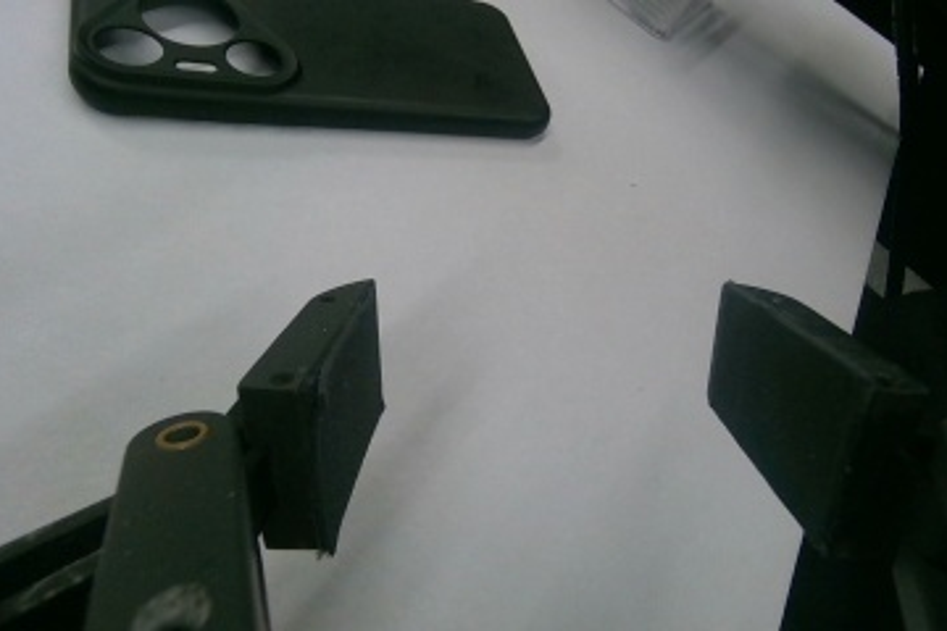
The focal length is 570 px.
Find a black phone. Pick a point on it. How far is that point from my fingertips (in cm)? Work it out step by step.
Where the fingertips would meet: pixel (540, 326), depth ≈ 11.2 cm
Black phone: pixel (314, 64), depth ≈ 19.8 cm
Forward = object depth - fingertip depth = 19.8 - 11.2 = 8.6 cm
Right of the fingertips ≈ -7.1 cm
Down from the fingertips ≈ -9.0 cm
Total distance = √(forward² + right² + down²) = √(8.6² + (-7.1)² + (-9.0)²) = 14.3 cm
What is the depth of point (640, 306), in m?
0.211
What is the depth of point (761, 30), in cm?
37.8
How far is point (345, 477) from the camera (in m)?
0.084
